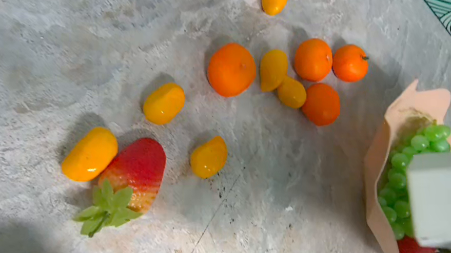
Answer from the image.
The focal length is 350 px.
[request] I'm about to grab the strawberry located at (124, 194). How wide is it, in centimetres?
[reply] around 3.9 cm
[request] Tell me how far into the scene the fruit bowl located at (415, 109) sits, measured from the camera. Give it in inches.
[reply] around 17.6 in
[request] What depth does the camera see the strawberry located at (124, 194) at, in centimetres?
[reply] around 22.0 cm
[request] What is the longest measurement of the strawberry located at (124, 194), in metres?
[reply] around 0.066 m
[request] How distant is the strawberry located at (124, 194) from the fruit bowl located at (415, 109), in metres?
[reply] around 0.417 m
